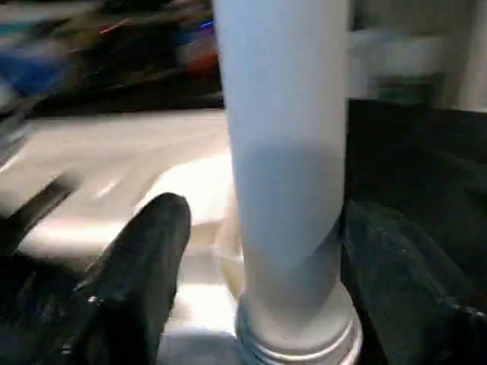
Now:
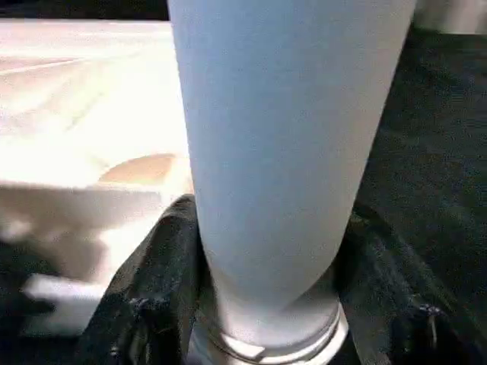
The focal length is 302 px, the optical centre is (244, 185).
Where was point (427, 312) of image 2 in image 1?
on the gripper
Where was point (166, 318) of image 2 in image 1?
on the gripper
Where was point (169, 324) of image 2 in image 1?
on the gripper
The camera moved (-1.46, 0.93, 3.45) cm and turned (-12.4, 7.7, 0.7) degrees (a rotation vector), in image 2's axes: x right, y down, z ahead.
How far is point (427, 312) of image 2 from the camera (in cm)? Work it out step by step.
Same point in image 1: it moves with the camera, so can't triangulate
Depth by eye ≈ 5.6 cm
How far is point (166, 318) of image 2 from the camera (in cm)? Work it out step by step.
Same point in image 1: it moves with the camera, so can't triangulate
Depth by eye ≈ 5.8 cm
